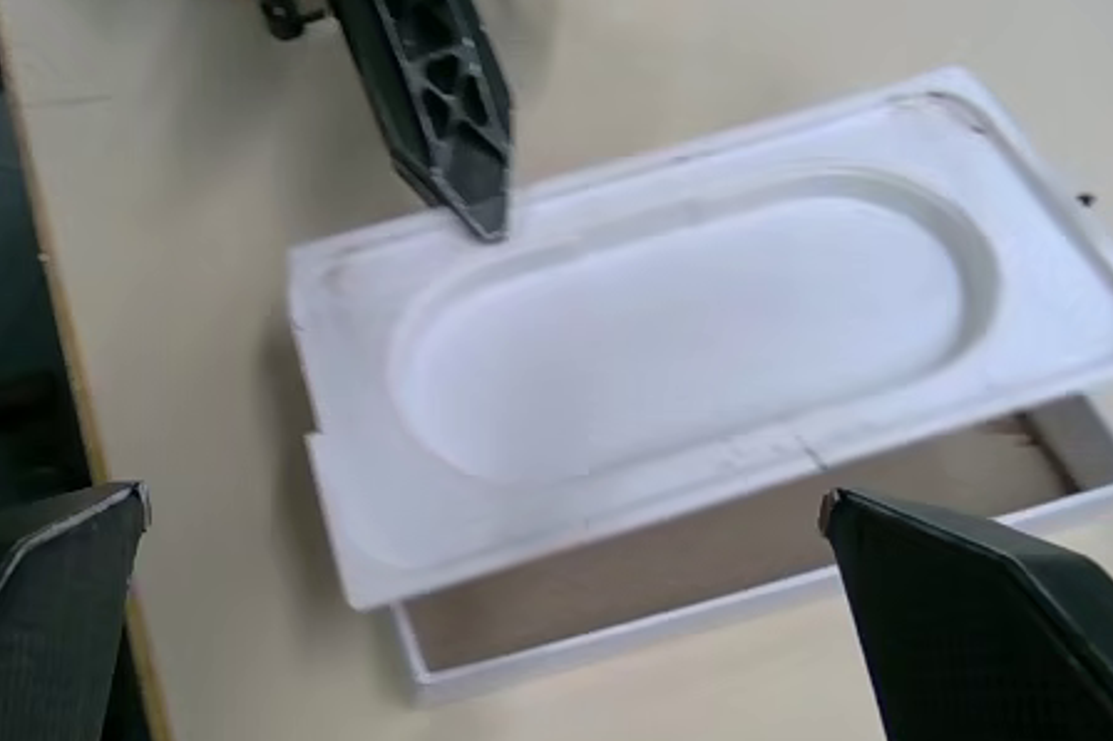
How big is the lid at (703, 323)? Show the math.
Physical size ≈ 17.4 cm
Edge pixels: (314, 433), (1086, 215)
Size in pixels = √((1086 − 314)² + (433 − 215)²) = 802 px
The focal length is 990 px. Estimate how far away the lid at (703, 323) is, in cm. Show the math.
Depth = focal length × physical size ÷ size in pixels = 990 × 17.4 ÷ 802 = 21.5 cm
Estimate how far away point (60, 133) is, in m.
0.33
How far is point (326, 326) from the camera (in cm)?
22.3
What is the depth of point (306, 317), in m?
0.23
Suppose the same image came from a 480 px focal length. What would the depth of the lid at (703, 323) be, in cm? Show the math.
Depth = focal length × physical size ÷ size in pixels = 480 × 17.4 ÷ 802 = 10.4 cm
